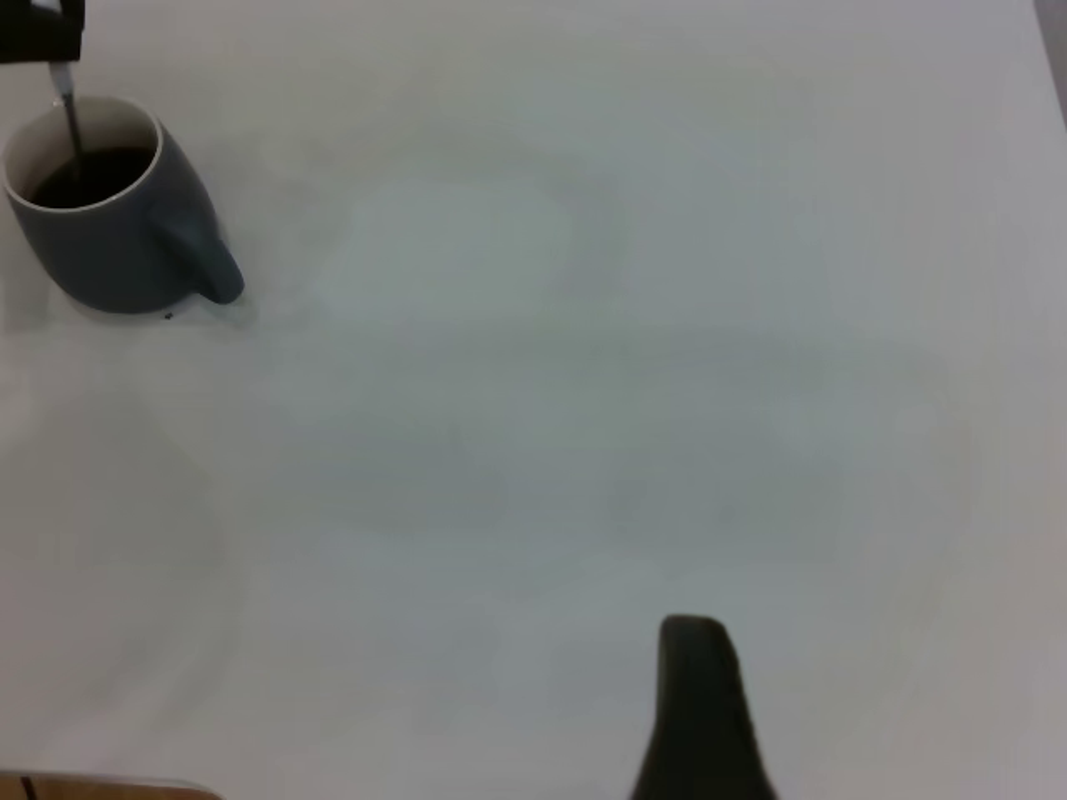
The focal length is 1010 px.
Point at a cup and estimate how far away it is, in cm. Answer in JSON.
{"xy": [109, 234], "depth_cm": 52.3}
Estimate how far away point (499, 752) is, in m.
0.46
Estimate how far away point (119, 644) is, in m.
0.48
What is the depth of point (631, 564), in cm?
50.0
